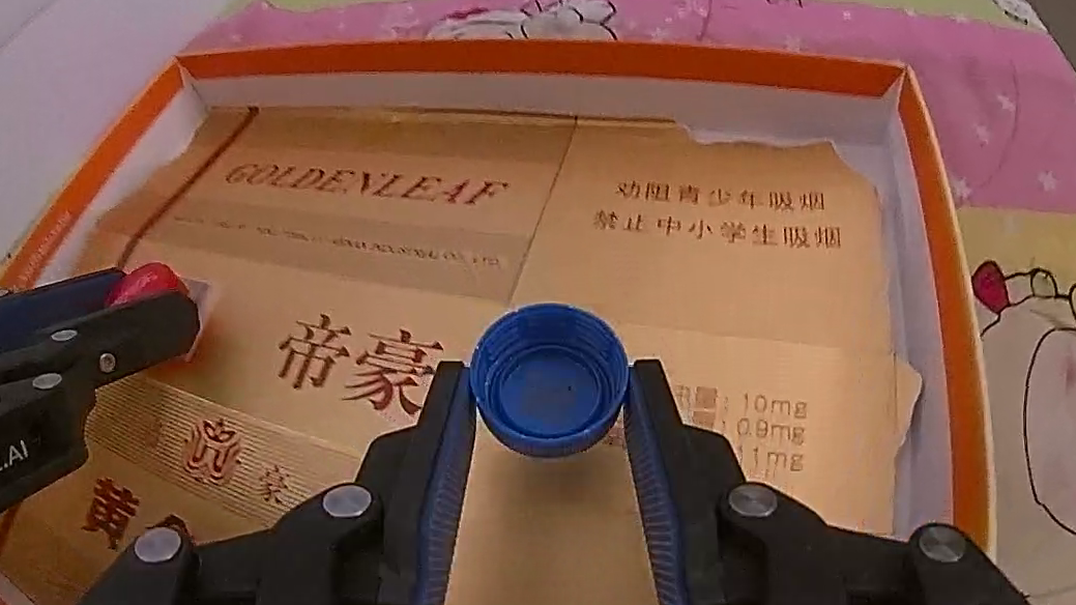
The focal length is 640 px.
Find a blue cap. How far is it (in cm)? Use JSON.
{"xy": [550, 368], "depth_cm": 12.7}
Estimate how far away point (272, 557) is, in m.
0.064
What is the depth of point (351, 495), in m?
0.078
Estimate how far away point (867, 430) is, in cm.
13.2
